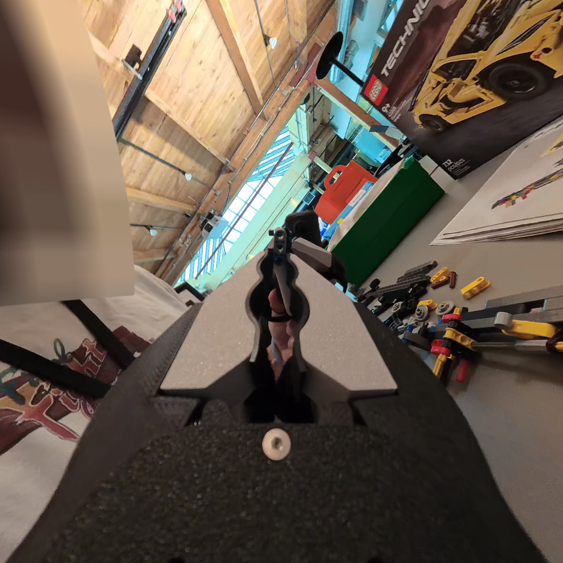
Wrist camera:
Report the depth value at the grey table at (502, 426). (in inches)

~5.2 in

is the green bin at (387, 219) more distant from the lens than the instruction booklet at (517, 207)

Yes

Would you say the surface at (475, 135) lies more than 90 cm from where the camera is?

No

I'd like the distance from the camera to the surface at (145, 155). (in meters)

~3.417 m

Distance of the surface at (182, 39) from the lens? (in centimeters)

~273.5 cm

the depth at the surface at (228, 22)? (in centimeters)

~273.4 cm

